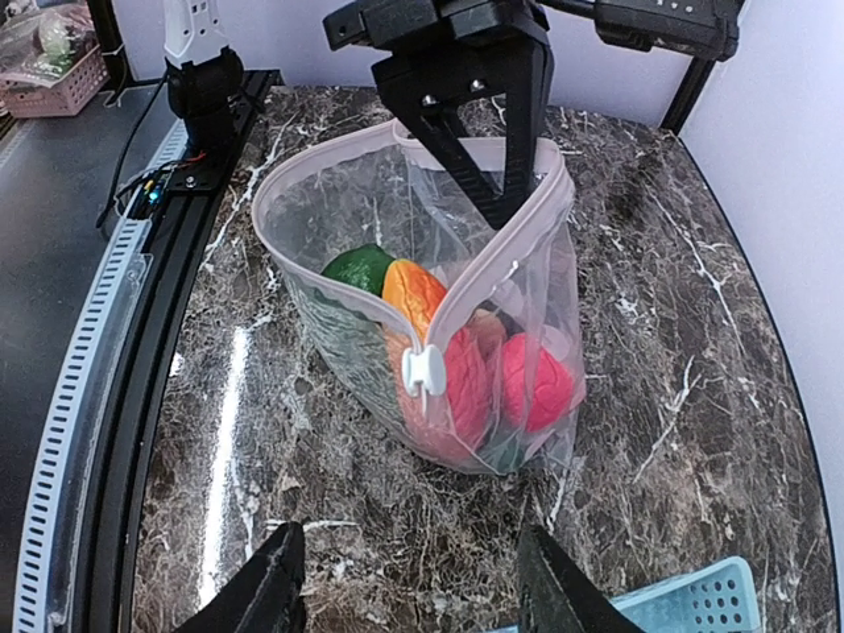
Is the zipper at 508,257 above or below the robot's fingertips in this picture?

above

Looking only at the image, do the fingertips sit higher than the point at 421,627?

yes

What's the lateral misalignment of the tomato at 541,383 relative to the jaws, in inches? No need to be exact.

3in right

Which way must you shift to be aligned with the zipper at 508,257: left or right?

right

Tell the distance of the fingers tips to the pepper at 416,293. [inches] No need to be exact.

roughly 7in

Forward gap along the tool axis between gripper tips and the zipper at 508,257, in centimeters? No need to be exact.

roughly 9cm

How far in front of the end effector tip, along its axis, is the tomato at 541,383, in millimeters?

roughly 163mm

